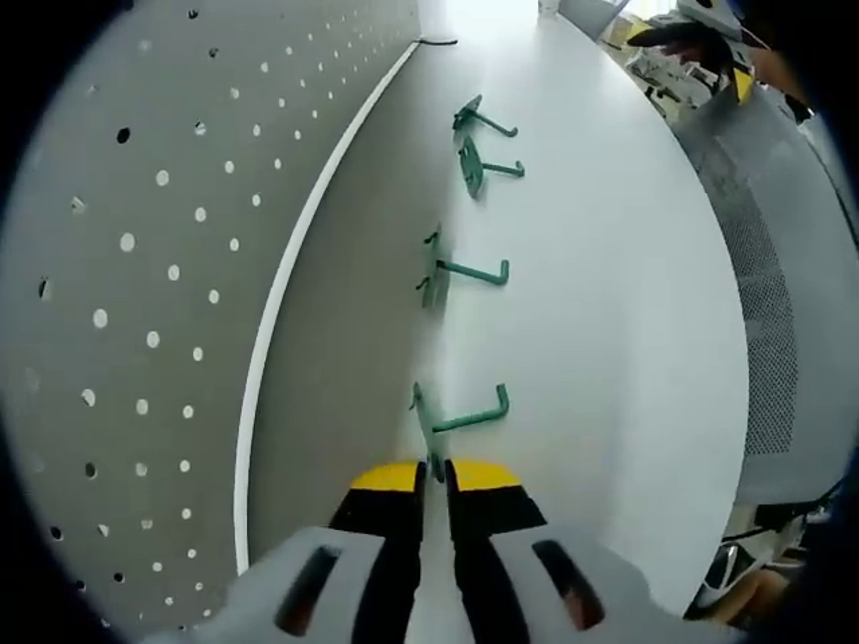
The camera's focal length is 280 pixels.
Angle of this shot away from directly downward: 17 deg
